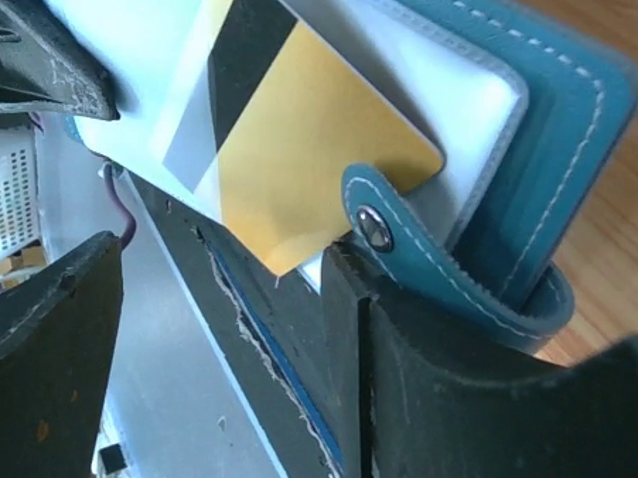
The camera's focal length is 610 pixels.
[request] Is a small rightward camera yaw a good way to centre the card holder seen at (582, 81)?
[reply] Yes
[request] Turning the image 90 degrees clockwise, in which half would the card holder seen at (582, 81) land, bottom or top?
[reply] Bottom
